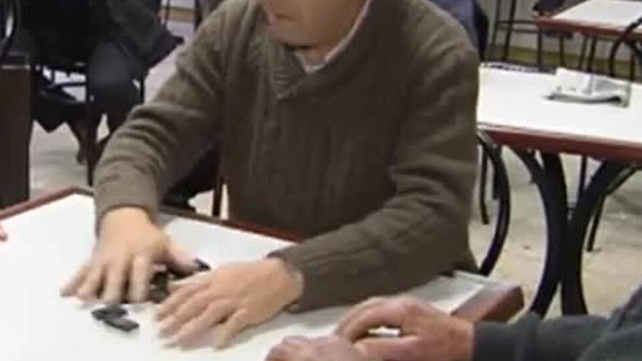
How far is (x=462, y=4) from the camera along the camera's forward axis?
3434 mm

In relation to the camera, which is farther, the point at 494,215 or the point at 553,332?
the point at 494,215

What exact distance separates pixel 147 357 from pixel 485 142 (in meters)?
1.32

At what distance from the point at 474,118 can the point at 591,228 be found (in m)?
2.22

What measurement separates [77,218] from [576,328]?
78 centimetres

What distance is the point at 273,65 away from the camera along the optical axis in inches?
82.7

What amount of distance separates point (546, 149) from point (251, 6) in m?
0.98

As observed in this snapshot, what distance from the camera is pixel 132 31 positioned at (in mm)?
4532

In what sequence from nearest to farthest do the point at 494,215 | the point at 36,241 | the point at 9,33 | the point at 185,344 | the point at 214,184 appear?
the point at 185,344, the point at 36,241, the point at 214,184, the point at 9,33, the point at 494,215

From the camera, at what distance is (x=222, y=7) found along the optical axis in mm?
2214

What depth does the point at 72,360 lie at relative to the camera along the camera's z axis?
1.51 metres

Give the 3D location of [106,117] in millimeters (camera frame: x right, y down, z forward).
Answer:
(-715, -210, 4493)

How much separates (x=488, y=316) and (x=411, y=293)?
0.11 meters

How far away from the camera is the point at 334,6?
202cm

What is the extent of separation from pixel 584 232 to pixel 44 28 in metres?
2.24

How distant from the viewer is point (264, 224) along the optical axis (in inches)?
84.6

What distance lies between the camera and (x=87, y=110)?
4.47 m

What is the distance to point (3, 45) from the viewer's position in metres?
3.53

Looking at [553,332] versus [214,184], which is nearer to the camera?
[553,332]

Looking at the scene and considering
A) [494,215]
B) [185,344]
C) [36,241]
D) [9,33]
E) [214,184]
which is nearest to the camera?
[185,344]

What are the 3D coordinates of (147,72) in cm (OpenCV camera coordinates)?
(-60, -37, 466)

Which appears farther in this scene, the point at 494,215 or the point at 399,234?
the point at 494,215

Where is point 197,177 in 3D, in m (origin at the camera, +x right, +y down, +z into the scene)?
(-0.29, -0.01, 3.20)
